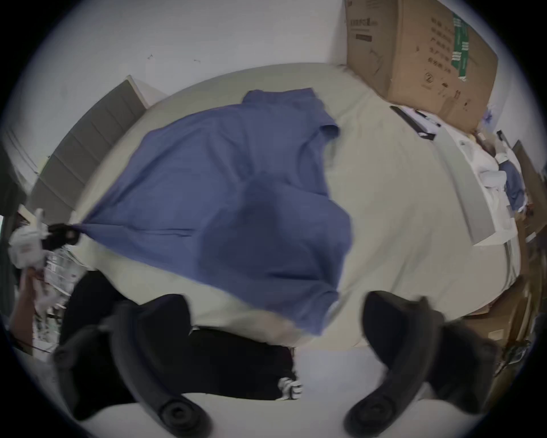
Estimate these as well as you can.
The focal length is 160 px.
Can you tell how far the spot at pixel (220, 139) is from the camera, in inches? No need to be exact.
About 11 in
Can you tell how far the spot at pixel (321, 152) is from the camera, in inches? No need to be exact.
About 10 in
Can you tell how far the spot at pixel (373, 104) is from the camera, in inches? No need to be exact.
About 12 in
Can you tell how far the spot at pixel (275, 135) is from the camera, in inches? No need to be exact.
About 10 in
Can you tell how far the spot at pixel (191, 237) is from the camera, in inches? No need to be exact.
About 8 in
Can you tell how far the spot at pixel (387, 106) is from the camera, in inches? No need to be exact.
About 12 in
